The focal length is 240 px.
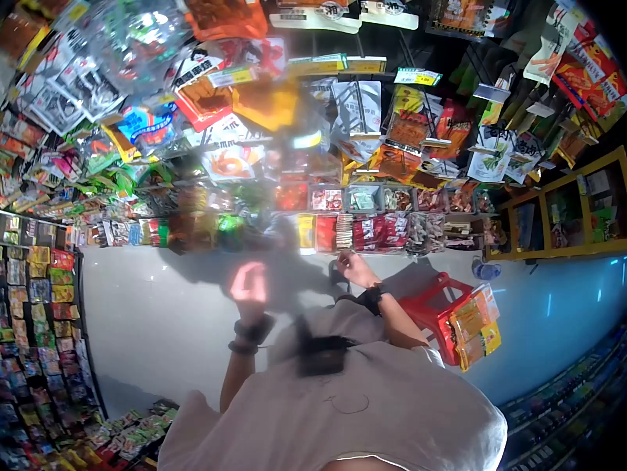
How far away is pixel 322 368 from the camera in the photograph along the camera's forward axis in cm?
35.6

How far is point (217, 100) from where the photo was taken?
22.90 inches

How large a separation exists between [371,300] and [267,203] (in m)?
0.851

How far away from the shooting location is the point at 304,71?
349 mm

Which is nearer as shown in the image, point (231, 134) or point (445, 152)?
point (231, 134)

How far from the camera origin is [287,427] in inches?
8.34

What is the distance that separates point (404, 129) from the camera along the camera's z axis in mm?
754

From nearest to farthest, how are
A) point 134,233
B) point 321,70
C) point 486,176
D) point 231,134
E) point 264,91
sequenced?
point 321,70 < point 264,91 < point 231,134 < point 486,176 < point 134,233

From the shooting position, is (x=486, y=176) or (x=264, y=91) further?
(x=486, y=176)

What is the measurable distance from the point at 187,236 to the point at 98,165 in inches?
30.36

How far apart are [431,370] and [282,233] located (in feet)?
3.511

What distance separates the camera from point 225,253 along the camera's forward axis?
53.69 inches

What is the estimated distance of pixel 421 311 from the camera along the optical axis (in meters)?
1.290

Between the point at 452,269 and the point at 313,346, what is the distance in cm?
134.3

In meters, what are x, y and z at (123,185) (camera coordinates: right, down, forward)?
(-0.938, -0.254, 0.906)

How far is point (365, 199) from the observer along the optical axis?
1282 millimetres

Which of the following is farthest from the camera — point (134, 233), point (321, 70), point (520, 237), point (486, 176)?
point (134, 233)

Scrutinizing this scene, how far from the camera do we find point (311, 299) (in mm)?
1251

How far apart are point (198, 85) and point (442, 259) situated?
1546 mm

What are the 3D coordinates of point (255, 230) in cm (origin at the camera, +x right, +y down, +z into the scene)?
(-31.3, -2.5, 127.8)

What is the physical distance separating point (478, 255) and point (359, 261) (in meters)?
1.290

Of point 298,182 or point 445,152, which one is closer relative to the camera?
point 445,152

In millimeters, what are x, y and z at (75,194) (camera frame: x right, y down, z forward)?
(-1617, -290, 1014)
